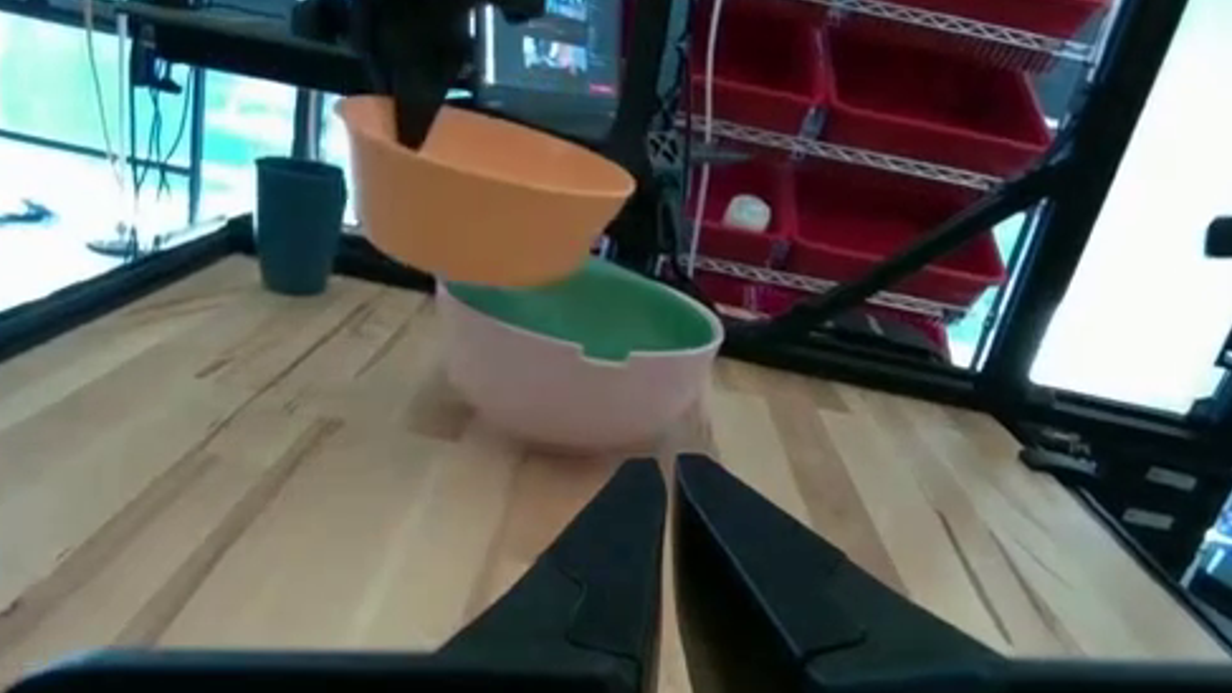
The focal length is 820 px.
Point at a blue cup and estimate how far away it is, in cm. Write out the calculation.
Position in the image: (302, 185)
Edges: (301, 163), (301, 294)
Apparent span = 294 - 163 = 131 px
Physical span ≈ 11.1 cm
Depth = focal length * physical span / apparent span = 820 * 11.1 / 131 = 69.5 cm
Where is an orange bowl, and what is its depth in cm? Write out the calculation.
Position in the image: (486, 208)
Edges: (352, 166), (601, 235)
Apparent span = sqrt((601 - 352)^2 + (235 - 166)^2) = 258 px
Physical span ≈ 13.6 cm
Depth = focal length * physical span / apparent span = 820 * 13.6 / 258 = 43.2 cm
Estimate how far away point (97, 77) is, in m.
3.313
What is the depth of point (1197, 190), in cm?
72.7
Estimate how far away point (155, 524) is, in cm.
37.6
